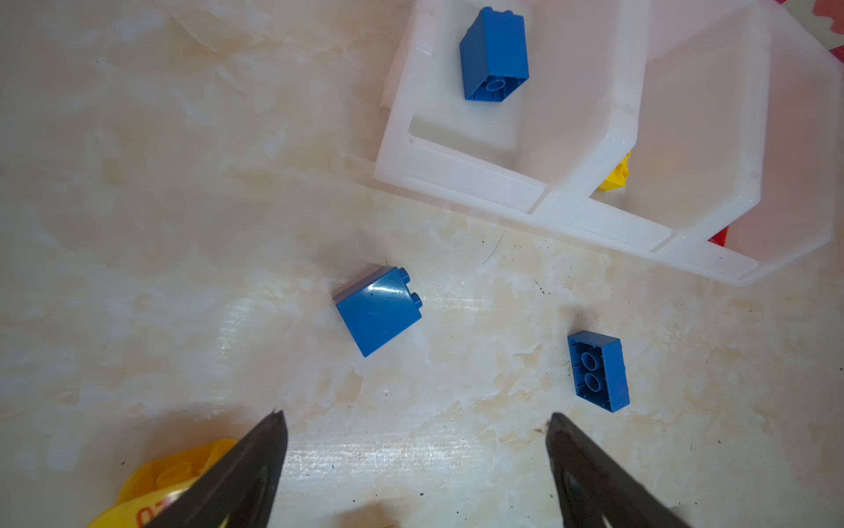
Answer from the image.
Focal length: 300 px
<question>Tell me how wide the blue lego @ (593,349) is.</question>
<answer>Looks like 0.038 meters.</answer>
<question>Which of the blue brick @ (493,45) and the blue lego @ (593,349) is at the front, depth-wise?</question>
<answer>Should be the blue brick.</answer>
